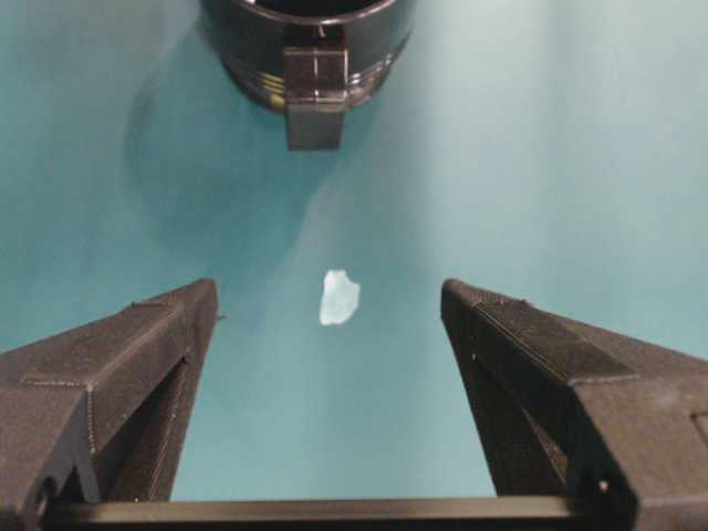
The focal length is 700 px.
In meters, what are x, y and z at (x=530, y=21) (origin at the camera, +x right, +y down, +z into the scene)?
(0.069, -0.087, 0.256)

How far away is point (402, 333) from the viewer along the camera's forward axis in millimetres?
228

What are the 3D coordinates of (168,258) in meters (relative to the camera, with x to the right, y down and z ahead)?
(-0.056, -0.001, 0.229)

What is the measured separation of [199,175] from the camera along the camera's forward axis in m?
0.236

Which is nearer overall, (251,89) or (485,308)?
(485,308)

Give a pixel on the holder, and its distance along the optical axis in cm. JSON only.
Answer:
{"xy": [311, 45], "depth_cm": 18.5}

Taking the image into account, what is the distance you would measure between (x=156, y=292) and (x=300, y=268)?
4.7 centimetres

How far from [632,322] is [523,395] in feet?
0.441

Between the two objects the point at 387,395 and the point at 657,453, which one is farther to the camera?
the point at 387,395

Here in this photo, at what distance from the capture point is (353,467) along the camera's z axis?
0.218 metres

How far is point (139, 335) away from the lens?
0.386 feet

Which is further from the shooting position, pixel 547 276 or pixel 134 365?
pixel 547 276

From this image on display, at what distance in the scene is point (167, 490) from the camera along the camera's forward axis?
0.431 ft

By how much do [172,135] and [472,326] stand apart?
0.140 meters

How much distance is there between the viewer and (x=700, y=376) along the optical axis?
0.097 meters

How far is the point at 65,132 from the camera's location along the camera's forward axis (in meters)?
0.237

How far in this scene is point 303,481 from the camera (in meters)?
0.216

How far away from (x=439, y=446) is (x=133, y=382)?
0.443 feet
